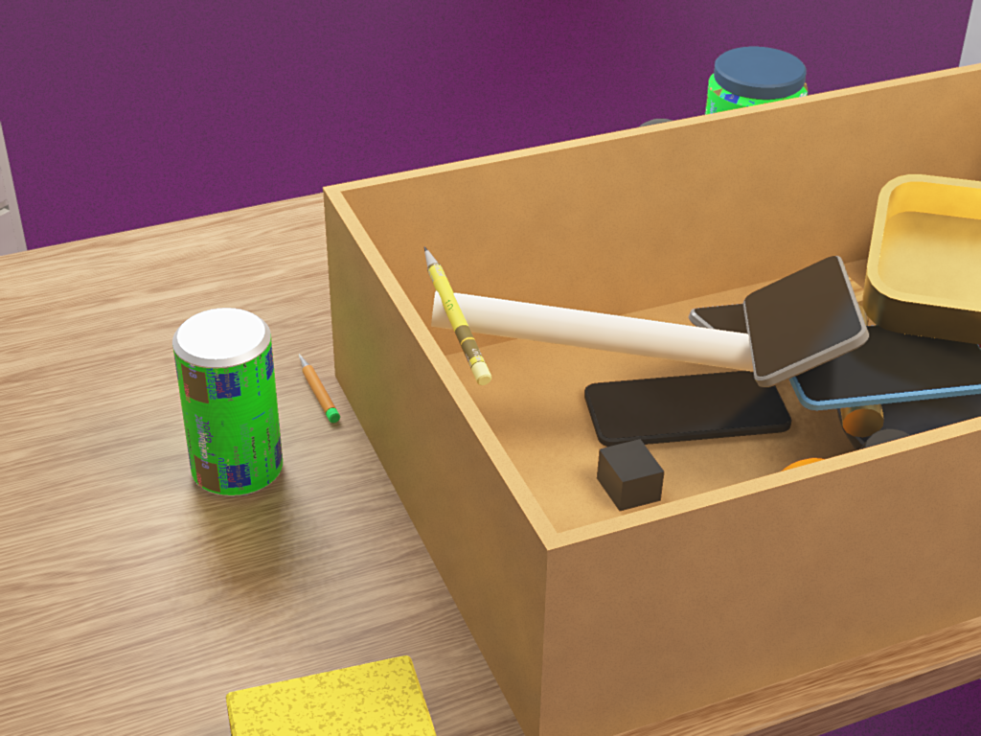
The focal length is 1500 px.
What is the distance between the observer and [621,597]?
0.827 m

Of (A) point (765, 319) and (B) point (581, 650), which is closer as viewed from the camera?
(B) point (581, 650)

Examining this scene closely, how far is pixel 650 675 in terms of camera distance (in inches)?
34.60

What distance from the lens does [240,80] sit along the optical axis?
3172mm

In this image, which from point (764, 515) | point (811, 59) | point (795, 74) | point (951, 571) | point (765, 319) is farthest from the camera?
point (811, 59)

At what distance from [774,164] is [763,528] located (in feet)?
1.507

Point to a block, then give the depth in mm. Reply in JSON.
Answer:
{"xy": [629, 474], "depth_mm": 1042}

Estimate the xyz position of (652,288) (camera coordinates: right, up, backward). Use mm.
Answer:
(134, 65, -1242)

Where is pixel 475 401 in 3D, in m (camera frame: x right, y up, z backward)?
(-0.011, -0.025, -1.151)

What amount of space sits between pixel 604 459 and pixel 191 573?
295 mm

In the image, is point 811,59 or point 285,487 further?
point 811,59

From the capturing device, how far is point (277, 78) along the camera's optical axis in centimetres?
318.5

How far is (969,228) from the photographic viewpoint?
1.084m

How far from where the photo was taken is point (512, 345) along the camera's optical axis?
3.967 ft

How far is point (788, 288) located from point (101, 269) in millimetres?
594

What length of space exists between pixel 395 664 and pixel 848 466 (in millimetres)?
289

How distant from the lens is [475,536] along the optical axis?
90.4cm

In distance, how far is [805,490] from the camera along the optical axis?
2.740ft
